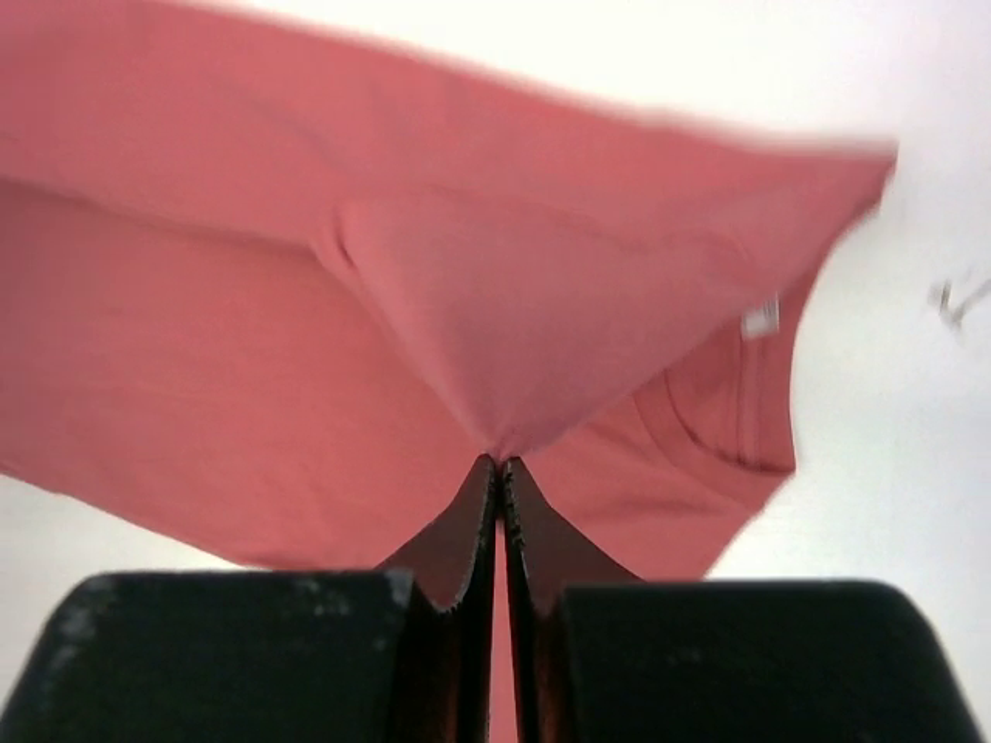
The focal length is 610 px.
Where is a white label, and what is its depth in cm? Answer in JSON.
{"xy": [762, 321], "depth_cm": 34.0}
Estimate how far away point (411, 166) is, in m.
0.360
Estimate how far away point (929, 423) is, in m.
0.330
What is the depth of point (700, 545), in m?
0.355
